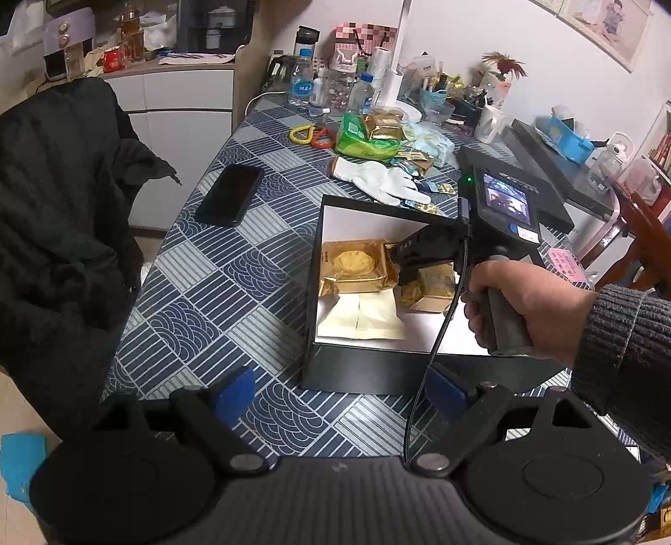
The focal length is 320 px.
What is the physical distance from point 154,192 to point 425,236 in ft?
3.866

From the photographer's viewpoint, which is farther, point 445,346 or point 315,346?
point 445,346

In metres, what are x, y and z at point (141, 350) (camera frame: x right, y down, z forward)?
(-0.233, 0.090, 0.324)

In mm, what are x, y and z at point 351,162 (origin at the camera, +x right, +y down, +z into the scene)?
(35, -235, 656)

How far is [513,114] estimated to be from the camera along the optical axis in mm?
1132

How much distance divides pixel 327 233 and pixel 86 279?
0.360 m

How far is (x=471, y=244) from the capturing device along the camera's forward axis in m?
0.274

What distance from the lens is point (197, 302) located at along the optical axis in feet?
1.257

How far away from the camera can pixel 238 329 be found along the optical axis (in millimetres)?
370

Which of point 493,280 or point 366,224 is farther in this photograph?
point 366,224

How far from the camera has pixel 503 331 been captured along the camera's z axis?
226mm

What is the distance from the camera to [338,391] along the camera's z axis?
13.27 inches

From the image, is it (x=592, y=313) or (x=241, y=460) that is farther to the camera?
(x=592, y=313)

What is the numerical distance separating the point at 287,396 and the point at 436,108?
0.999m

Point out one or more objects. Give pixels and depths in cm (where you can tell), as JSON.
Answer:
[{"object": "dark-draped chair", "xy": [51, 215]}, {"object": "box", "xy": [359, 373], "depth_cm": 29.2}, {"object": "cream sachet", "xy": [359, 317], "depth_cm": 36.3}, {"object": "black phone", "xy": [230, 193], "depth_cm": 51.1}]

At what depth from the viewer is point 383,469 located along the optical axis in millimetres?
56

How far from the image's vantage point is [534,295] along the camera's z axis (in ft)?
0.682

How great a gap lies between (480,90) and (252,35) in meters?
0.797
